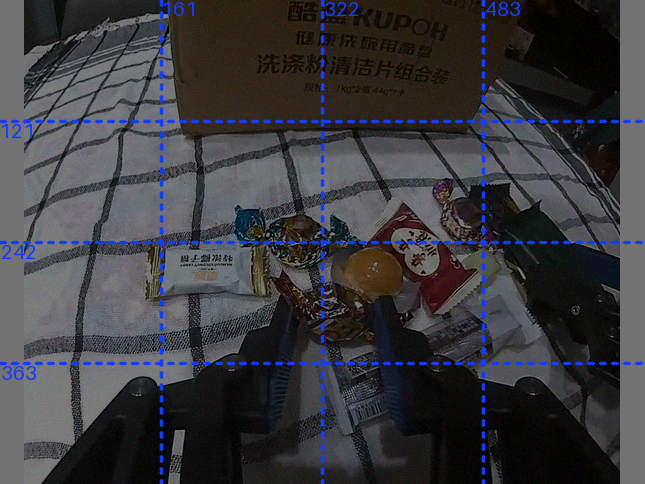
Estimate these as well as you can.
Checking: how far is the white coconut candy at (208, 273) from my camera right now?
The white coconut candy at (208, 273) sits about 13.2 cm away.
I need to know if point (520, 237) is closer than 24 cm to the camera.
yes
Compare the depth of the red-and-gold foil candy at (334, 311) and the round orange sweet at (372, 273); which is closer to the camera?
The red-and-gold foil candy is nearer the lens.
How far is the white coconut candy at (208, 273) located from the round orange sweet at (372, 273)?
I'd say 7.2 cm.
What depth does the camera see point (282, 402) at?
8.2 cm, roughly.
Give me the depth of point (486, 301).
The depth is 14.3 cm.
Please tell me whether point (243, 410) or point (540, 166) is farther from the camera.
I'd go with point (540, 166).
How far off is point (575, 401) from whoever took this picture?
Roughly 11.4 cm from the viewpoint.
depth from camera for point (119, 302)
Maybe 12.6 cm.
